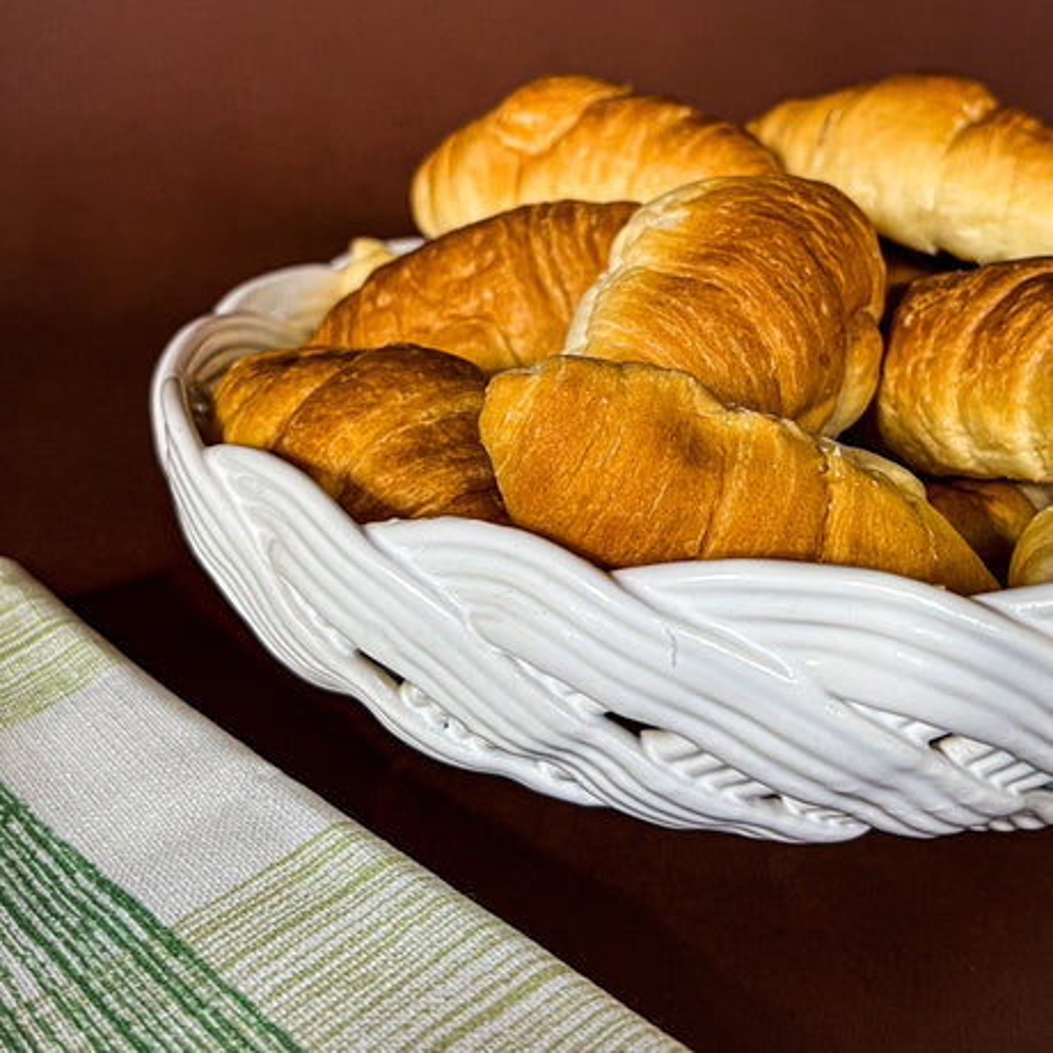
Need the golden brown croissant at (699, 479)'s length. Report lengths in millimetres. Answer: 110 mm, roughly.
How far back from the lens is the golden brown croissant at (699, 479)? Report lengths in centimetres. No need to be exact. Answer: 43 cm.
